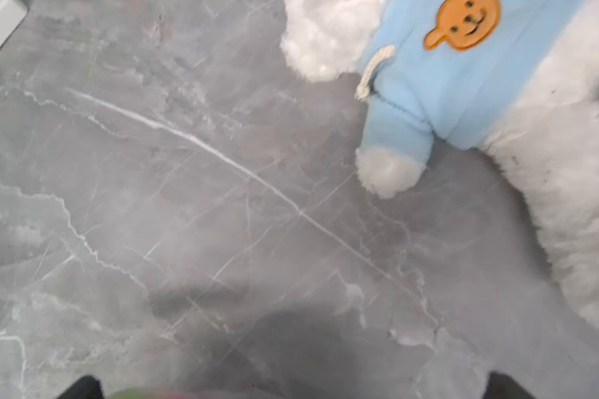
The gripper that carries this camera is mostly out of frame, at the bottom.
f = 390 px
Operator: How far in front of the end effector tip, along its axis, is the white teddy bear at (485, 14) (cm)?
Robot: Approximately 15.0 cm.
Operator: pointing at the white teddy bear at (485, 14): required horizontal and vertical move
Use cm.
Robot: I'd say 10.2 cm right and 6.9 cm up.
